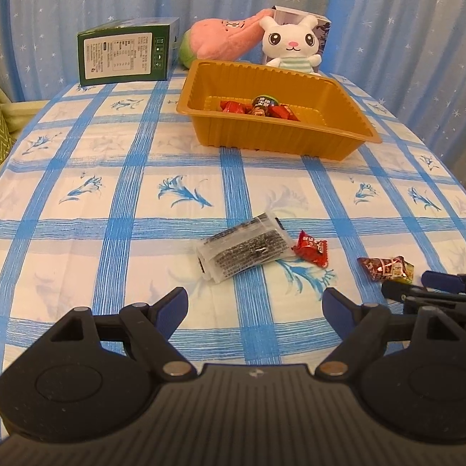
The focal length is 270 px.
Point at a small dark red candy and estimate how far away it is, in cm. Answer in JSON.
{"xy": [311, 250], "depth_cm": 24.3}
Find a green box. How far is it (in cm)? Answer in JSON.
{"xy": [126, 51], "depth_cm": 41.1}
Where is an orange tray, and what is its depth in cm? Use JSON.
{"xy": [337, 130], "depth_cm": 31.4}
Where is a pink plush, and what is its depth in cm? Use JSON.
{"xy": [212, 39], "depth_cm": 47.8}
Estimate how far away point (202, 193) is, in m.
0.287
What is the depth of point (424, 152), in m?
0.486
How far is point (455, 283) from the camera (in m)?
0.211
